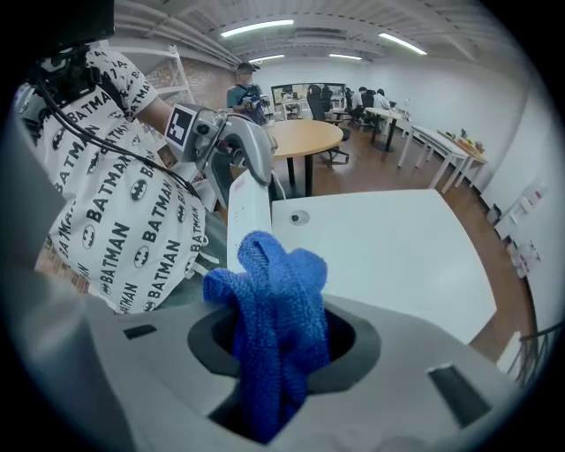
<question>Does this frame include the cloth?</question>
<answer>yes</answer>
